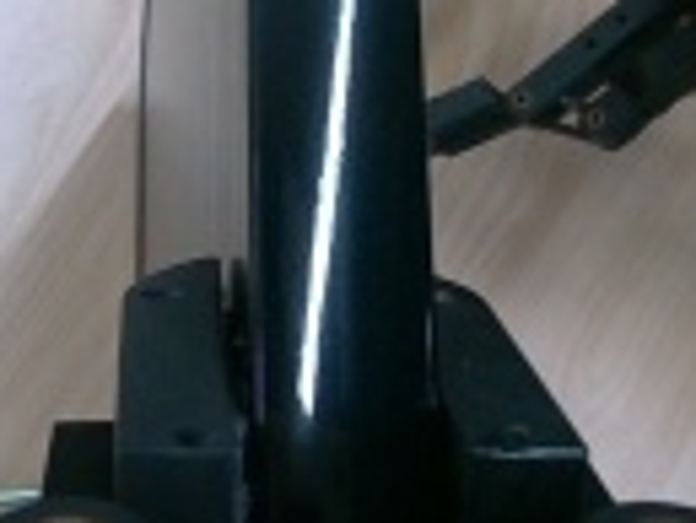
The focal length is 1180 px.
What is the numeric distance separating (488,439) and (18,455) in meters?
0.304

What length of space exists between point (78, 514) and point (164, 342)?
0.022 metres

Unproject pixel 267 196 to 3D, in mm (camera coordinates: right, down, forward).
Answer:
(-6, -5, 87)

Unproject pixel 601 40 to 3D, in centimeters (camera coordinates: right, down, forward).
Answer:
(6.8, -6.0, 34.0)

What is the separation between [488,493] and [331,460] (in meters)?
0.011

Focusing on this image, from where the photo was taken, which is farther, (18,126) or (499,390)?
(18,126)

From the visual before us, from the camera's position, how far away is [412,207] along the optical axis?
89 millimetres

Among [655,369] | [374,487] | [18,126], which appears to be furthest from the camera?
[655,369]

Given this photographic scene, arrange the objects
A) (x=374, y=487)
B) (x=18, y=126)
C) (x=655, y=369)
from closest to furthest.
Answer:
(x=374, y=487), (x=18, y=126), (x=655, y=369)

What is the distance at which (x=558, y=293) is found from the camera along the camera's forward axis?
18.03 inches

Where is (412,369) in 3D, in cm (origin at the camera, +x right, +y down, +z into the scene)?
(0.4, 0.8, 8.6)

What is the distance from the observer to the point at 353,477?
3.25 inches

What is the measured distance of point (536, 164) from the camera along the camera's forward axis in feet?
1.538

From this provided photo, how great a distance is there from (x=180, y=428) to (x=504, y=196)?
1.265ft

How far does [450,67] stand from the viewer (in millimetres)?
464

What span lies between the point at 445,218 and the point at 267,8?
0.359 m

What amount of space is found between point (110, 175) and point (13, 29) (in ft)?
0.196

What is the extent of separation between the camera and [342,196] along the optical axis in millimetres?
87

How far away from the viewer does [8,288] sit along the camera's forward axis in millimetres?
372

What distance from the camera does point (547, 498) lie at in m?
0.083

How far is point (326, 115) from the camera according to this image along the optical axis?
0.088 meters

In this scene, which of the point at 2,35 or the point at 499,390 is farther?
the point at 2,35
